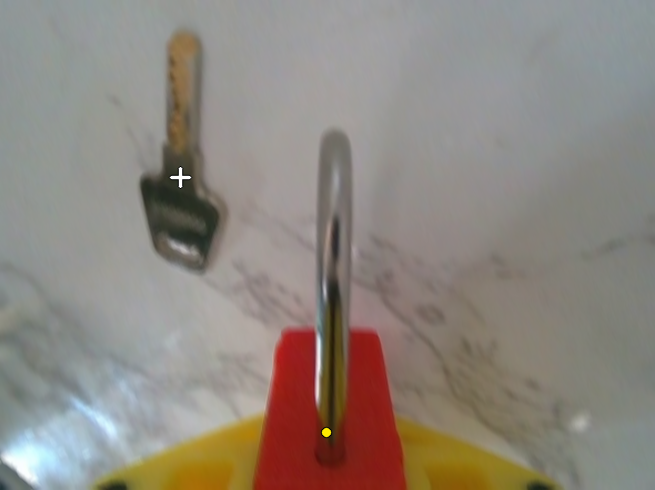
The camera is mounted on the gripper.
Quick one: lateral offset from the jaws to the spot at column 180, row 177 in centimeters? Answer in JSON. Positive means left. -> {"left_cm": 3.4}
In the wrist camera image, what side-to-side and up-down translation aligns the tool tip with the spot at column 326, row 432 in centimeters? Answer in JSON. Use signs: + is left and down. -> {"left_cm": 0.0, "down_cm": -2.5}
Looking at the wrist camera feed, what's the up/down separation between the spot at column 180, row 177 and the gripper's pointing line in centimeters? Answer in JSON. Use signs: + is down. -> {"down_cm": -4.9}
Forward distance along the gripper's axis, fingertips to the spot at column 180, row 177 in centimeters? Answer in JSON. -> {"answer_cm": 2.8}
